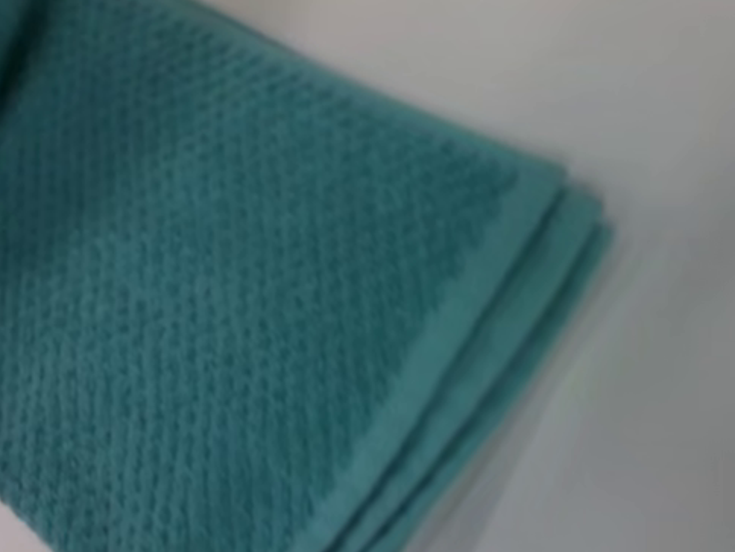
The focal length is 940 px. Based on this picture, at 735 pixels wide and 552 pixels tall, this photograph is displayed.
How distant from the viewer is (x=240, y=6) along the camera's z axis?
31.0cm

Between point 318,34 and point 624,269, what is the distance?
122mm

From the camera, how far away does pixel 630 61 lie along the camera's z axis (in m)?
0.278

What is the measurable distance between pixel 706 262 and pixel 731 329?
0.020 metres

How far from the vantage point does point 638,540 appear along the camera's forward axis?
263 millimetres

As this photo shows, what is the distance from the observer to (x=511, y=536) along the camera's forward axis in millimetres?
269

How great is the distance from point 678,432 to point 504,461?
4.9 centimetres

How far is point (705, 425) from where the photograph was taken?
10.29 inches

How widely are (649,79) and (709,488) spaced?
0.386 ft

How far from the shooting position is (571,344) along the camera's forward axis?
0.271 meters

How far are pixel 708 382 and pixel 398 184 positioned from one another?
106 millimetres

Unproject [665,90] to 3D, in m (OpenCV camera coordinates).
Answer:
(0.086, -0.054, 0.274)

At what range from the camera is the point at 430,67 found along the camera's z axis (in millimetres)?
293

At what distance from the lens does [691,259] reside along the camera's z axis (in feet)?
0.875

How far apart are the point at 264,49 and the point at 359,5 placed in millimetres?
33

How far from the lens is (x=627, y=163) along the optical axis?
0.274 m

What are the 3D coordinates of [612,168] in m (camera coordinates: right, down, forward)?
(0.071, -0.031, 0.275)

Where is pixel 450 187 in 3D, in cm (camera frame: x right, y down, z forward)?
(2.5, -2.7, 28.3)
